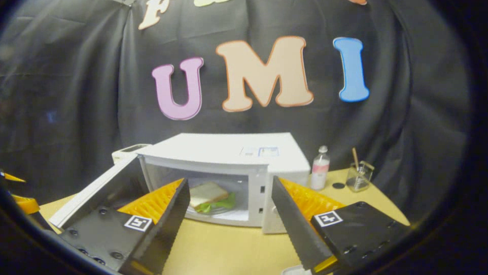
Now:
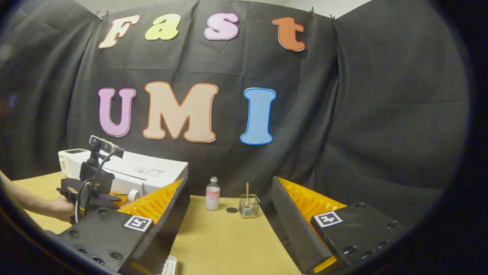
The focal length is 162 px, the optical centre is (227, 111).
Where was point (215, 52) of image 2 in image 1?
[285, 7]
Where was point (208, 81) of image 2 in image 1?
[291, 33]
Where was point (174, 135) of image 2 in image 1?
[264, 102]
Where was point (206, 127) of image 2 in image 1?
[302, 86]
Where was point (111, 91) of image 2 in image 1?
[169, 67]
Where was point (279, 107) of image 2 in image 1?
[367, 58]
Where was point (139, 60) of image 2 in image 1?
[197, 27]
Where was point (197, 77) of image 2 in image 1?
[276, 31]
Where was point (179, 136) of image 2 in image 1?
[271, 103]
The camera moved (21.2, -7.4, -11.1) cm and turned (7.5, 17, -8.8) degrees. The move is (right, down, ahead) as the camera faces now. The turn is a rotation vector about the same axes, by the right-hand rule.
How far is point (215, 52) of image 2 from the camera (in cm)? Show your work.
Match in image 1: (285, 7)
Lens distortion: too large to triangulate
Estimated depth ≈ 77.9 cm
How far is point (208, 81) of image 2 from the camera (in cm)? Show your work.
Match in image 1: (291, 33)
Lens distortion: too large to triangulate
Estimated depth ≈ 76.2 cm
